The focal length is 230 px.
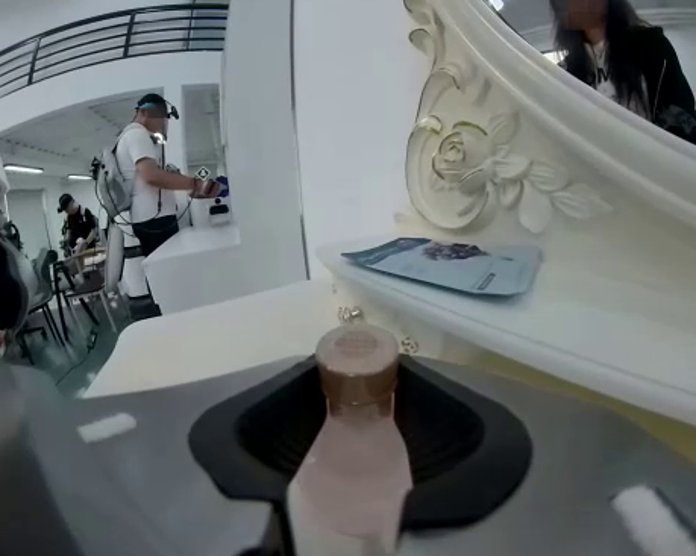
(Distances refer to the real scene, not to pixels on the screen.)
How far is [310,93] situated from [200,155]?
297.7cm

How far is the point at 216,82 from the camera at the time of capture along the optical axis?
79.02 inches

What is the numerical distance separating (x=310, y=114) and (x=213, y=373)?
703mm

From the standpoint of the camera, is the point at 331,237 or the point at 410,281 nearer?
the point at 410,281

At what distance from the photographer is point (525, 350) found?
0.089 meters

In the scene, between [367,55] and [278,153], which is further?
[278,153]

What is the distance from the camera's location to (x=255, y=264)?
0.871m

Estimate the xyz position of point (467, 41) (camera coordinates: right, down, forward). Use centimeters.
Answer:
(11.4, -21.9, 12.9)

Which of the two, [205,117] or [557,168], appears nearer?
[557,168]

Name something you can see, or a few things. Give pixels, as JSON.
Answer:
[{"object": "small bottle", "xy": [358, 461]}]

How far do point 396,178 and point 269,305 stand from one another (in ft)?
0.877

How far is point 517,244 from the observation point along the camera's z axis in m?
0.178

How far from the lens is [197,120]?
2348 millimetres

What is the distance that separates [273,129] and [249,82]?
20.4 centimetres

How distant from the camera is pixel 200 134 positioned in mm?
2438

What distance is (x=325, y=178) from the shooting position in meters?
0.565

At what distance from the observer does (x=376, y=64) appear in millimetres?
254

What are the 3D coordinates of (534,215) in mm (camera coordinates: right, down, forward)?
(160, -48, 156)
